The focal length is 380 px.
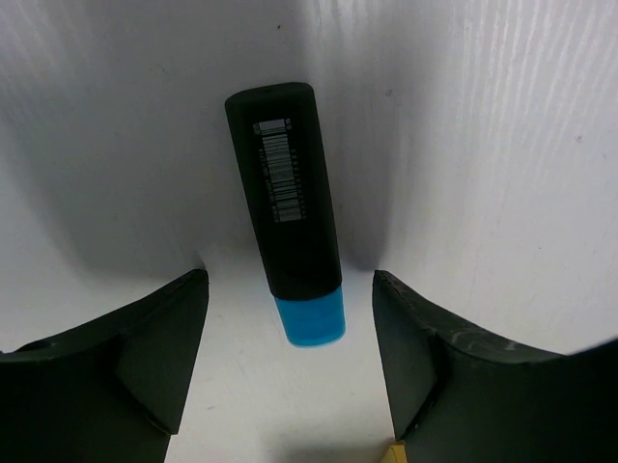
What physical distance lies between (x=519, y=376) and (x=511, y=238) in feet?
0.400

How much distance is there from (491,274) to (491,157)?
0.202 feet

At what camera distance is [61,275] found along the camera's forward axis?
144 millimetres

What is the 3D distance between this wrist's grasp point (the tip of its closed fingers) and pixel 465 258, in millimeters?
75

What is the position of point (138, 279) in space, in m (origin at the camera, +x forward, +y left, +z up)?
(0.149, 0.064, -0.017)

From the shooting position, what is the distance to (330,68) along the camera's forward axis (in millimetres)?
104

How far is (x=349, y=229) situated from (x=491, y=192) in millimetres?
53

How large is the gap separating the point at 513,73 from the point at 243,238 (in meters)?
0.101

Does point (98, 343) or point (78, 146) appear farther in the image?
point (78, 146)

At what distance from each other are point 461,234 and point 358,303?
5.3cm

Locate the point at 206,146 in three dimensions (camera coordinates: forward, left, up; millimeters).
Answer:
(115, 29, 27)

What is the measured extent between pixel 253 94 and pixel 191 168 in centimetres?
3.3

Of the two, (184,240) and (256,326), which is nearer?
(184,240)

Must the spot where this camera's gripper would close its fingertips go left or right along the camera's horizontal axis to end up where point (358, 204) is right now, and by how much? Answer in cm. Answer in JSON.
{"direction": "right", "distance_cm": 2.6}

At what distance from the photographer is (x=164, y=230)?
5.30 inches

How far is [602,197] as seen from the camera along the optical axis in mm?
143

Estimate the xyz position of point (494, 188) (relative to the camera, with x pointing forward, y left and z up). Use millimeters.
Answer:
(136, -70, 17)

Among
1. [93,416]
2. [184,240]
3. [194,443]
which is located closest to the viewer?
[93,416]

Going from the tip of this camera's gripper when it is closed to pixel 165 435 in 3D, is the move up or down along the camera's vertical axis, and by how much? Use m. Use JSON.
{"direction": "down", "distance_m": 0.040}

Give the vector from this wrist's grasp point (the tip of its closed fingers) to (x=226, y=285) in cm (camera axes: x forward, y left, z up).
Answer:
(0.6, 2.6, -0.4)

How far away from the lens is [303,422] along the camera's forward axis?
0.245 meters

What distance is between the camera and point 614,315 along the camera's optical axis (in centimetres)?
19.7

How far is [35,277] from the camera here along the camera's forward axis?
0.470ft

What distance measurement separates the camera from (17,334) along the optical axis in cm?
16.3

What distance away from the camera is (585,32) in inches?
4.10

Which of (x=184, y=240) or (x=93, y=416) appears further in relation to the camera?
(x=184, y=240)

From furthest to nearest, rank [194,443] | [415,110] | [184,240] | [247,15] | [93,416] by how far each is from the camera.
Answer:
1. [194,443]
2. [184,240]
3. [415,110]
4. [247,15]
5. [93,416]
